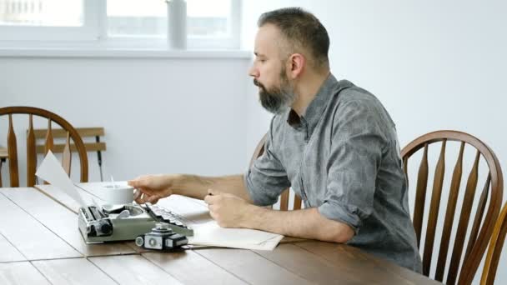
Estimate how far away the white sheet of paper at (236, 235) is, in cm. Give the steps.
Opposite edges: (193, 232), (282, 238)
Real size ≈ 19.9 cm
Apparent size = √((282 − 193)² + (238 − 232)²) = 89 px
Focal length ≈ 1190 px
Distance from the camera = focal length × real size / apparent size = 1190 × 19.9 / 89 = 266.1 cm
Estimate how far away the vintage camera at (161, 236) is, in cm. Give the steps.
Opposite edges: (134, 239), (188, 240)
Real size ≈ 11.6 cm
Apparent size = √((188 − 134)² + (240 − 239)²) = 54 px
Distance from the camera = focal length × real size / apparent size = 1190 × 11.6 / 54 = 255.6 cm
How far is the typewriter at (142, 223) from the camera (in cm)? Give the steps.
Opposite edges: (80, 232), (189, 227)
Real size ≈ 24.5 cm
Apparent size = √((189 − 80)² + (232 − 227)²) = 109 px
Distance from the camera = focal length × real size / apparent size = 1190 × 24.5 / 109 = 267.5 cm
